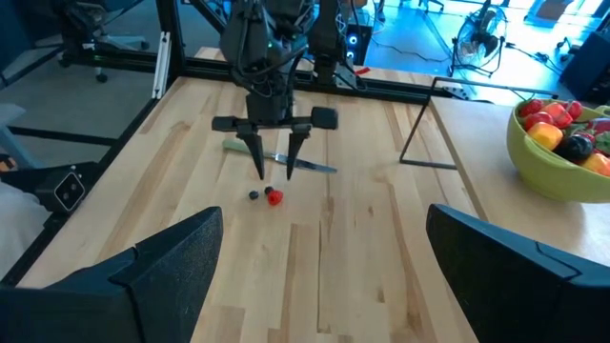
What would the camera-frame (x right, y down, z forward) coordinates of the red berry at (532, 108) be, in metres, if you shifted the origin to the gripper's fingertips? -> (0.261, -0.092, 0.253)
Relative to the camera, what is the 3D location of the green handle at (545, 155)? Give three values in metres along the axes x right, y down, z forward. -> (0.235, -0.014, 0.297)
